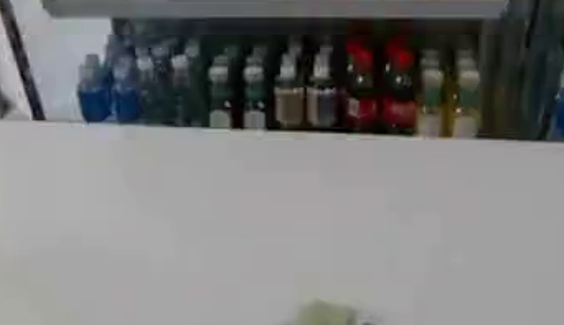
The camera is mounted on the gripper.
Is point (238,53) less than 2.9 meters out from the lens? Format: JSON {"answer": true}
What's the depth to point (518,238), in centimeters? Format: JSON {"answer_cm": 28.1}
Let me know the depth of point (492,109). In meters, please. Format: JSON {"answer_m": 1.060}
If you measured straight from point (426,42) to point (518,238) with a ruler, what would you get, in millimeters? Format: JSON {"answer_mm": 1008}
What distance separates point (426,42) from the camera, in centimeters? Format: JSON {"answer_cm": 122.2}
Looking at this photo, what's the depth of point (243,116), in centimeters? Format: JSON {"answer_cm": 118.1}
